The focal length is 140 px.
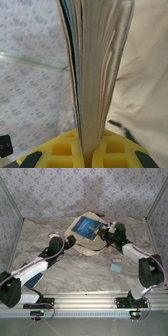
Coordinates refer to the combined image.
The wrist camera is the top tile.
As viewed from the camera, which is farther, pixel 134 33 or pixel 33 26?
pixel 33 26

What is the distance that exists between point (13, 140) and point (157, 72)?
0.74m

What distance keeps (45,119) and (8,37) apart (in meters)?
0.47

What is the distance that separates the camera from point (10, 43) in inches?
25.97

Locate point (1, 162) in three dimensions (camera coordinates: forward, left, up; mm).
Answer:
(258, 156, -149)

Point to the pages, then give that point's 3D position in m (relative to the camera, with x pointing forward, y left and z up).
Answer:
(96, 70), at (0.057, -0.005, 0.006)

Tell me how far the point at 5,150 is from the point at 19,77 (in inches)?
22.82

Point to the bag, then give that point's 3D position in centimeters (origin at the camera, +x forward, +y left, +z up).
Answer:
[162,87], at (25.0, -14.7, -0.8)

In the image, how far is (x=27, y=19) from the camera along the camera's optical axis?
501 mm

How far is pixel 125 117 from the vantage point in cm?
30.3

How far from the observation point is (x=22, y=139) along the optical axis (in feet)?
2.36

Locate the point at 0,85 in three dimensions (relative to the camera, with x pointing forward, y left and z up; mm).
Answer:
(727, 441, -9)

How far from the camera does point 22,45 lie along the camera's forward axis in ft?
2.20

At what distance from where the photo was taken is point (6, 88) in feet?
2.42

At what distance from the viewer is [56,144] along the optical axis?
70mm

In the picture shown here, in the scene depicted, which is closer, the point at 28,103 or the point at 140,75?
the point at 140,75

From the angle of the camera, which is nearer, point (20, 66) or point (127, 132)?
point (127, 132)

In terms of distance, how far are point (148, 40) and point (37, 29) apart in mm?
438

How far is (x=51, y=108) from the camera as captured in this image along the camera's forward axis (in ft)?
2.73
